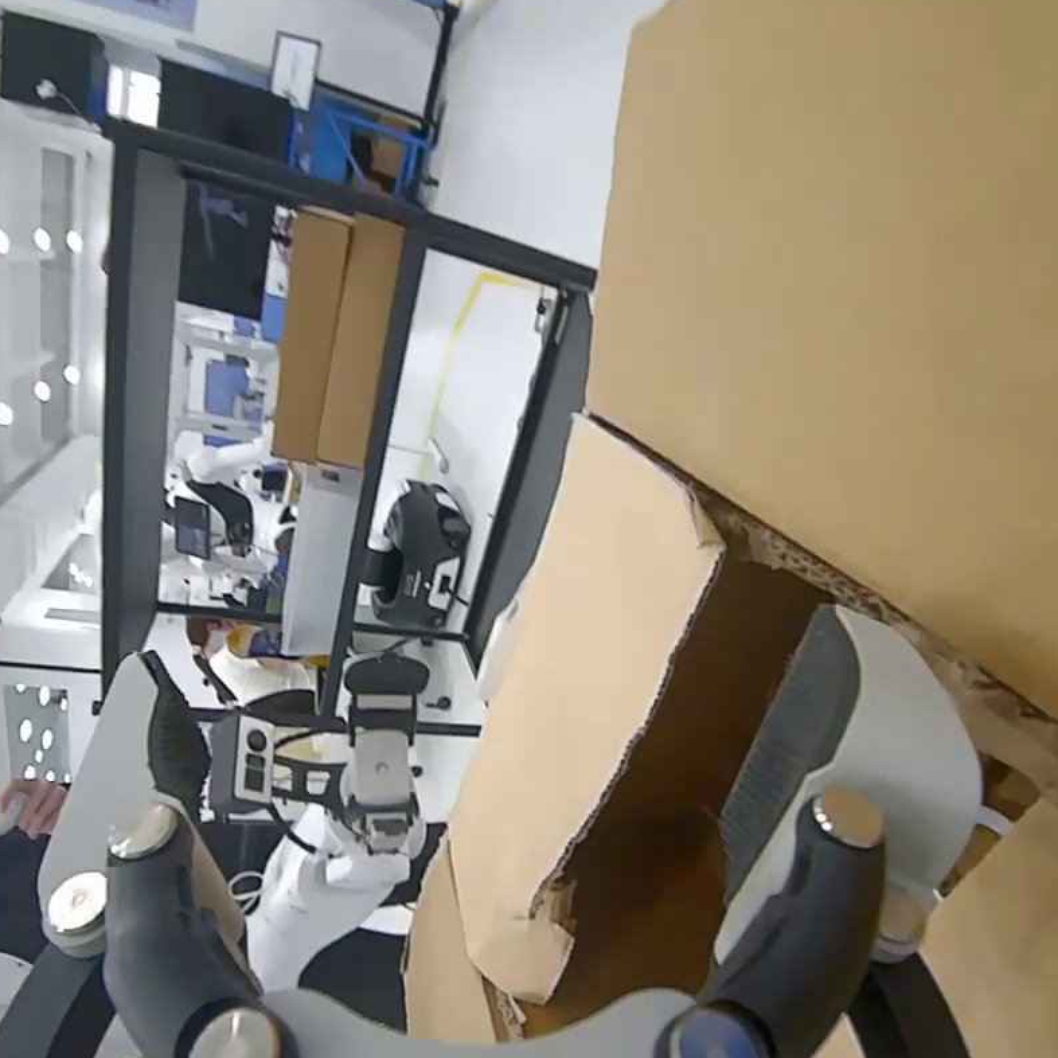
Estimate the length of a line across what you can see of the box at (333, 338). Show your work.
Actual size ≈ 12.6 cm
Opposite edges: (284, 333), (384, 344)
Apparent size = √((384 - 284)² + (344 - 333)²) = 101 px
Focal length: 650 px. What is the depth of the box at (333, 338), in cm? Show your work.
Depth = focal length × actual size / apparent size = 650 × 12.6 / 101 = 81.1 cm
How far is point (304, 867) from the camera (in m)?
0.577
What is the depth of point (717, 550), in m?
0.160
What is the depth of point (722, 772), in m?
0.385
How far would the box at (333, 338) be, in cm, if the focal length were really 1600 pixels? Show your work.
Depth = focal length × actual size / apparent size = 1600 × 12.6 / 101 = 199.6 cm
